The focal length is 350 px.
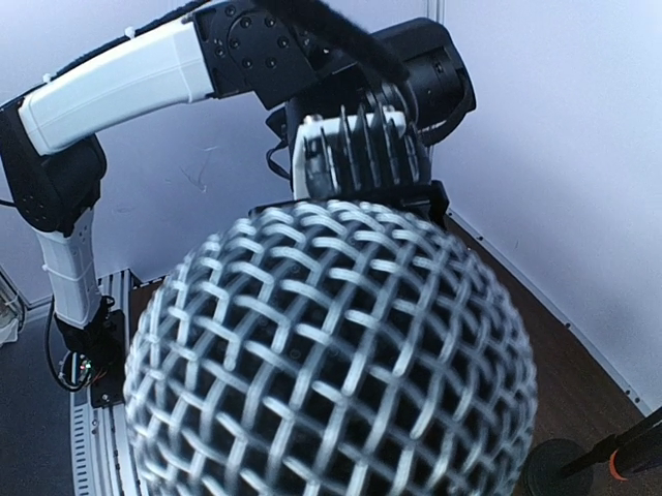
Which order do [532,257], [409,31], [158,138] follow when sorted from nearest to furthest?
[409,31]
[158,138]
[532,257]

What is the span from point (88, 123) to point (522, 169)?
0.638 metres

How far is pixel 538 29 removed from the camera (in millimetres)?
418

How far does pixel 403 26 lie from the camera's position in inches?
7.07

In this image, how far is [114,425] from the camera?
16.19 inches

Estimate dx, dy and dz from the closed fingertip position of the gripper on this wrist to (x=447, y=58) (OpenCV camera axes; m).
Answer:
(0.063, -0.163, 0.086)

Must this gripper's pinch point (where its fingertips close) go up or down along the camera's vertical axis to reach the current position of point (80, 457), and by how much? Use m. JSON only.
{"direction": "down", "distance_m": 0.264}

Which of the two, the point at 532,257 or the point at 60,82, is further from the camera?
the point at 532,257

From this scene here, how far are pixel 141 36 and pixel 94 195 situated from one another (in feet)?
0.663

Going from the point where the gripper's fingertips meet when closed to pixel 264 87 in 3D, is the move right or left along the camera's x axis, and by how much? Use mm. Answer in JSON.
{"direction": "left", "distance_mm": 42}

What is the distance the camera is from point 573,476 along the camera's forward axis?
1.035 feet

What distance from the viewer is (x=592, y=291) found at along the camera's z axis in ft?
1.591

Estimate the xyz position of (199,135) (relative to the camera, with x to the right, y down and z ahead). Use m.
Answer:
(-0.243, -0.194, 0.570)

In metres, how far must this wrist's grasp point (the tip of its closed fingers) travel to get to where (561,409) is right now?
0.498

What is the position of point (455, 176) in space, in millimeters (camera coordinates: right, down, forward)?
(270, -156, 752)

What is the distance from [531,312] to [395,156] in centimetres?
58.5

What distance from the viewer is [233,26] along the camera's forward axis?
0.156m

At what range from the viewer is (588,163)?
0.434 metres

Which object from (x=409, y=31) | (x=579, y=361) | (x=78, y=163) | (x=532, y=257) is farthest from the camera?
(x=532, y=257)

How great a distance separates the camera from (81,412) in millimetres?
417

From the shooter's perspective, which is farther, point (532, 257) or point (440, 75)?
point (532, 257)

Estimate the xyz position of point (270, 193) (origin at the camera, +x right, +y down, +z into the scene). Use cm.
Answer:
(-13.4, -10.6, 70.4)

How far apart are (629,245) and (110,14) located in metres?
0.874

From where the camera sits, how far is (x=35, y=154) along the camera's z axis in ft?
0.693

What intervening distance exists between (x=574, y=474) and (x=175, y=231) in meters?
0.802

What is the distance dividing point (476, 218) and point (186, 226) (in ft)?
2.018

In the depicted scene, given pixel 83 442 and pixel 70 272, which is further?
pixel 83 442
